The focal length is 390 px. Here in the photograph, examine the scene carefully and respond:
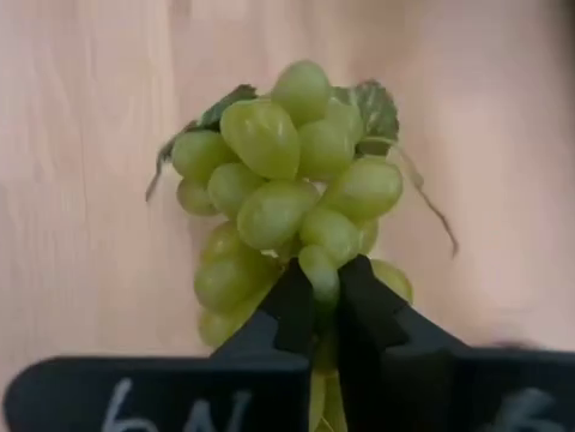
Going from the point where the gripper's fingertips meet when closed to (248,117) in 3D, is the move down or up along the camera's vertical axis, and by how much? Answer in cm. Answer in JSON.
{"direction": "up", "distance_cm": 4.5}

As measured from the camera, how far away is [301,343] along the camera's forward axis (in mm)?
64

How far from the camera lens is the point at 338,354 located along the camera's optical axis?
7.6 cm

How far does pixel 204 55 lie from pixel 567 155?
20.3cm

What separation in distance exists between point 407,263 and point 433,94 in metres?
0.09

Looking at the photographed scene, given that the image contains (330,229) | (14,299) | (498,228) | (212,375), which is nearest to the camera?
(212,375)

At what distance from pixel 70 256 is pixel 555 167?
0.819ft

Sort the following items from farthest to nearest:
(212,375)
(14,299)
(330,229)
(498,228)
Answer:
(498,228), (14,299), (330,229), (212,375)

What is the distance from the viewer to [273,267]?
0.11 metres

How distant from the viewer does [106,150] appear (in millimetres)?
173

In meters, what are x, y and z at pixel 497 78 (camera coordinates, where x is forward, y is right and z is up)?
(0.219, 0.116, 0.076)

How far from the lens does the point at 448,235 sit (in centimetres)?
19.8

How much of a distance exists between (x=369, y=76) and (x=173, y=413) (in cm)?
20.0

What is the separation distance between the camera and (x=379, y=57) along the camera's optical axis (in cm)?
20.7

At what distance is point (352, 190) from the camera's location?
0.346 feet

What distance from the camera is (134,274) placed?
0.17 metres

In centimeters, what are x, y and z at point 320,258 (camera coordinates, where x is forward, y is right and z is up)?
(9.5, 0.8, -1.0)

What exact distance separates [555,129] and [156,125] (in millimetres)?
214

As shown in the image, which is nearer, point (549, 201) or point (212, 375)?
point (212, 375)

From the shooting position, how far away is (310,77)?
10.8 cm

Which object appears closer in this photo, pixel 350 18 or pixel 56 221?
pixel 56 221

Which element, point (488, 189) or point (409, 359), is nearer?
point (409, 359)

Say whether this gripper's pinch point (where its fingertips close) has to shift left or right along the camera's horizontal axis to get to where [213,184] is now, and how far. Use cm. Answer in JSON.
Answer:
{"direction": "left", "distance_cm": 2.7}

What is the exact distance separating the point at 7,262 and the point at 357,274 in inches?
5.91

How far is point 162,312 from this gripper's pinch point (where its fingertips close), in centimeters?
8.6

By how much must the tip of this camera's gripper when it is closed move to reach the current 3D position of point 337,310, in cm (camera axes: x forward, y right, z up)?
(-3.2, 0.4, 0.0)

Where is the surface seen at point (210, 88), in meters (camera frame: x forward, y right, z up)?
(0.187, -0.038, 0.062)
